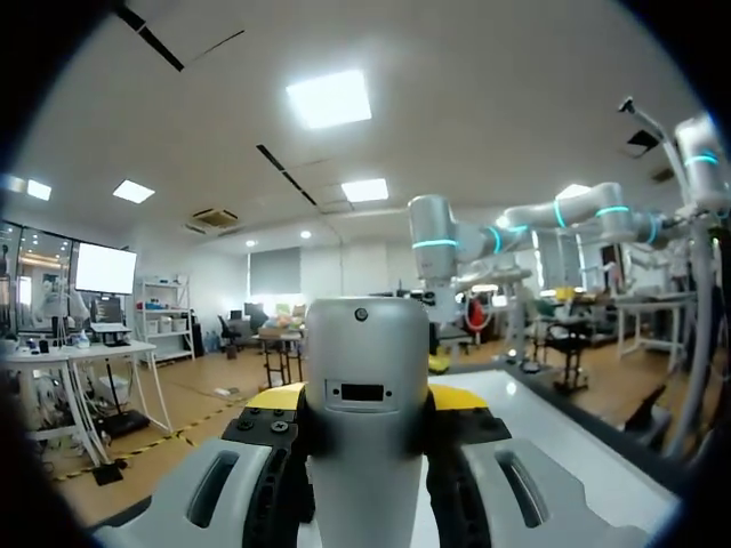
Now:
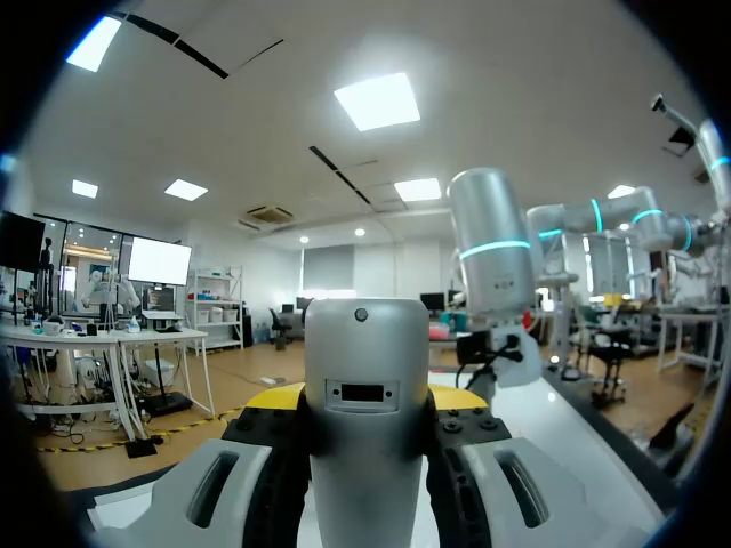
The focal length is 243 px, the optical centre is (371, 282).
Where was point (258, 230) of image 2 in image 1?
[204, 233]
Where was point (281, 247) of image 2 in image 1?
[227, 251]
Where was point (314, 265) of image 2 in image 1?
[261, 269]
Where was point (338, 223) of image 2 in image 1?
[284, 225]
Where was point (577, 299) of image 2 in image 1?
[529, 294]
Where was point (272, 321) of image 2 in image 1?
[221, 329]
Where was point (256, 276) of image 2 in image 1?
[203, 283]
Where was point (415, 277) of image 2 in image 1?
[362, 279]
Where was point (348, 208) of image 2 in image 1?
[295, 210]
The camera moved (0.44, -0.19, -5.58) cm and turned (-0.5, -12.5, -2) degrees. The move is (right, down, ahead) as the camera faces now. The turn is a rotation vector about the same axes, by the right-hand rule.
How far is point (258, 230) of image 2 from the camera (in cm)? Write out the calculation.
In image 1: (204, 233)
Lens distortion: too large to triangulate
Estimated depth ≈ 482.2 cm
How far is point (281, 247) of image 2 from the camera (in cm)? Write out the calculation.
In image 1: (227, 251)
Lens distortion: too large to triangulate
Estimated depth ≈ 574.6 cm
